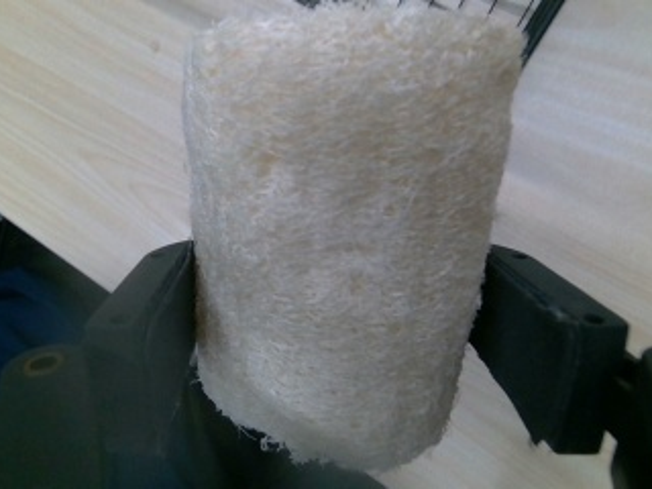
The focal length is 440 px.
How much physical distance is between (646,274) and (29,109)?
1.165 feet

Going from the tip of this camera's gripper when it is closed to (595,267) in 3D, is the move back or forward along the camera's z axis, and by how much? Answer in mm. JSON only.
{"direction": "forward", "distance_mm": 88}

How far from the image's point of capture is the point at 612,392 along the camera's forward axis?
73 mm

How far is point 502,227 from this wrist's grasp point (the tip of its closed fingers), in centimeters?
12.6

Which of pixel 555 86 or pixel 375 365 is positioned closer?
pixel 375 365

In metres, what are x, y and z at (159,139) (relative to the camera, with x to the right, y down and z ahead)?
(-0.097, -0.061, 0.252)

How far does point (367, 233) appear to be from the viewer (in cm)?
6.8

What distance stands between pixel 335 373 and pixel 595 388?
0.04m

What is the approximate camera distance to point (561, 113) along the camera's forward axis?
0.640 feet

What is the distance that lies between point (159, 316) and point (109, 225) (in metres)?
0.23

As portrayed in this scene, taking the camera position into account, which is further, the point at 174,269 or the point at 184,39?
the point at 184,39

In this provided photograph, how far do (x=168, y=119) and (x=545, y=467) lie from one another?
0.873 ft

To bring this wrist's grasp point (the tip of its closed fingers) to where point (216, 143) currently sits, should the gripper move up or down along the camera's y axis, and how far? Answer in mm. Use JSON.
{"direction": "up", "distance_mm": 22}

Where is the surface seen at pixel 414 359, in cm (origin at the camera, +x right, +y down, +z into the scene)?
(1.5, 2.0, 7.9)

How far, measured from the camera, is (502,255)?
9.3 centimetres

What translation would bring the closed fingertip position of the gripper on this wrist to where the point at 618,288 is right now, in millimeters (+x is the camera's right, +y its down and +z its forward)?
(125, 12, 87)

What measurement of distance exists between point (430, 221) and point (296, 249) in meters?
0.02

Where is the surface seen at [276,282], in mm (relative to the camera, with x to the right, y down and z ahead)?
(-8, 6, 73)

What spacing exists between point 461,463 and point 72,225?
27.1cm

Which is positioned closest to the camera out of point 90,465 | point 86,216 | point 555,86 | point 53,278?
point 90,465

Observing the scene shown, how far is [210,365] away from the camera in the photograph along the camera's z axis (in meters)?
0.09

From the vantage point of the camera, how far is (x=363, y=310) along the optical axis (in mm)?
73

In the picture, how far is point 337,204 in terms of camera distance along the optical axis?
0.07 meters

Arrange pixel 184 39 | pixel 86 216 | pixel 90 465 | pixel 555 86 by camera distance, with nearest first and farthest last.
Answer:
pixel 90 465, pixel 555 86, pixel 184 39, pixel 86 216

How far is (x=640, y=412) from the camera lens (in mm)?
66

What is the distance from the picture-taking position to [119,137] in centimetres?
26.0
